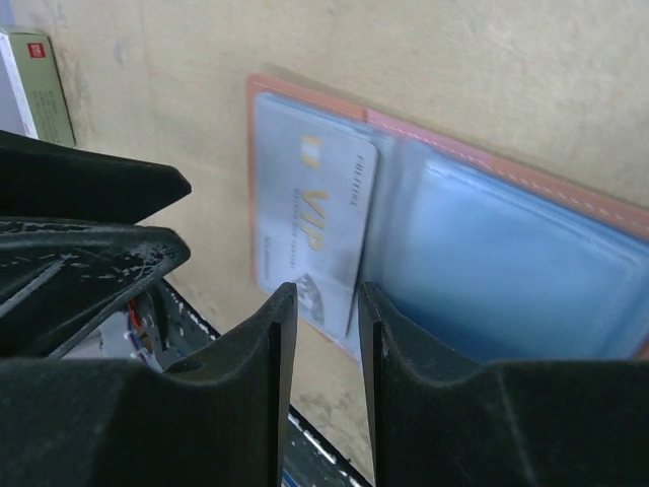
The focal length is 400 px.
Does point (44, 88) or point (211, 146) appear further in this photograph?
point (44, 88)

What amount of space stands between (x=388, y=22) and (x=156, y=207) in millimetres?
114

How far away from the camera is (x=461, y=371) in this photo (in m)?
0.071

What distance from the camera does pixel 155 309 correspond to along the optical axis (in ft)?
1.189

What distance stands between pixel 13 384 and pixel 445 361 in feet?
0.217

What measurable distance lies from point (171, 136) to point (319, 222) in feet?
0.472

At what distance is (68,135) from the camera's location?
426 mm

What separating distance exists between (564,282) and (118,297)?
134mm

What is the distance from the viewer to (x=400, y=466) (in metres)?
0.074

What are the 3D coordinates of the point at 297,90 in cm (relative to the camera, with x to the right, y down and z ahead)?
(-1.3, -5.9, 14.9)

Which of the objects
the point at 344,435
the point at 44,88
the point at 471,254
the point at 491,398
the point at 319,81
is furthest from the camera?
the point at 44,88

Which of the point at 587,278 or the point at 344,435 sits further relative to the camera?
the point at 344,435

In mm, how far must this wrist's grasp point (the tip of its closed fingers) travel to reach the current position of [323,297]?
19

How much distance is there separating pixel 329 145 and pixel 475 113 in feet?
0.165

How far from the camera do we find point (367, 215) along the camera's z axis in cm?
13.6

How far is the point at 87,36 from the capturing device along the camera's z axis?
0.985 ft

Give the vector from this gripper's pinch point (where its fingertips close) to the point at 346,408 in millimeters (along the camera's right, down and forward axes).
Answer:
(9, 63, 46)

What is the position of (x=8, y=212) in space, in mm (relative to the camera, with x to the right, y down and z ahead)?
(-122, -14, 148)

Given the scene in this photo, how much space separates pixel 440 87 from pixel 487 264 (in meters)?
0.050

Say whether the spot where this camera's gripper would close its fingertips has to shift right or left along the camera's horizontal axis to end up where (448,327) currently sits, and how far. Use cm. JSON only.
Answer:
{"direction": "right", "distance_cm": 3.8}

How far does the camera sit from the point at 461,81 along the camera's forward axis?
0.103 m

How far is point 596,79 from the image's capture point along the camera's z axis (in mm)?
82

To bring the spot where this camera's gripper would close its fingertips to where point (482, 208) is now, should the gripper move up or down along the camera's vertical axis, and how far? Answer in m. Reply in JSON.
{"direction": "up", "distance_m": 0.027}

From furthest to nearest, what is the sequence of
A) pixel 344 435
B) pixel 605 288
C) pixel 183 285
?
pixel 183 285 → pixel 344 435 → pixel 605 288

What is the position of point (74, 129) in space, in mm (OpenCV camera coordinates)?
(-276, -128, 423)

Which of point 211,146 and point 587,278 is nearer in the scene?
point 587,278

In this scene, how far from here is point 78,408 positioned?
3.2 centimetres
